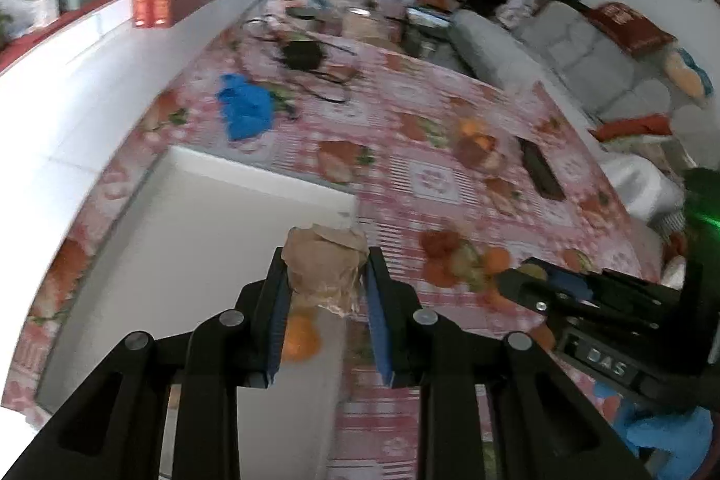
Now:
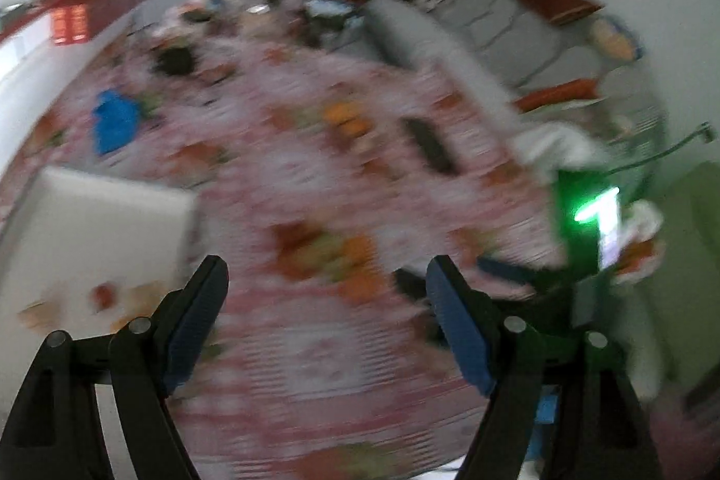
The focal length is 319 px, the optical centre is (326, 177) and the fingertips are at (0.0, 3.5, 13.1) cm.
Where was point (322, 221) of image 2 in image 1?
[462, 231]
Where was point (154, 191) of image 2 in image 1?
[310, 186]
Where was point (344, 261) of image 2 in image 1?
[482, 272]
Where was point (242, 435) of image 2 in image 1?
[394, 438]
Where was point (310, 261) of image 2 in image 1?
[459, 269]
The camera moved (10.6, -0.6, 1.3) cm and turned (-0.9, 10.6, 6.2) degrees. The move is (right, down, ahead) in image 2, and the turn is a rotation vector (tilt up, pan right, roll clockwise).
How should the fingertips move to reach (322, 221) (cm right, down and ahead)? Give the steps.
Same point in image 1: (462, 231)
Lens distortion: too large to triangulate
Depth by eye ≈ 37.4 cm
Right of the camera = (x − centre x) × depth / focal length = (322 − 326) × 37.4 / 319 = -0.5 cm
Down from the camera = (y − centre y) × depth / focal length = (221 − 177) × 37.4 / 319 = 5.2 cm
From the fingertips = (right, down, depth) − fingertips = (-0.5, 5.2, 37.4) − (0.0, 3.5, 13.1) = (-0.5, 1.7, 24.3) cm
Between the fingers? no
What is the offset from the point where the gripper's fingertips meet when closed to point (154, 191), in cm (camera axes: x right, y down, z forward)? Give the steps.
Same point in image 1: (310, 186)
Lens distortion: too large to triangulate
Depth by eye ≈ 30.3 cm
Right of the camera ≈ -18.1 cm
Down from the camera ≈ 1.5 cm
From the fingertips = (right, down, depth) − fingertips = (-18.1, 1.5, 30.3) − (0.0, 3.5, 13.1) = (-18.1, -2.0, 17.2) cm
Between the fingers? no
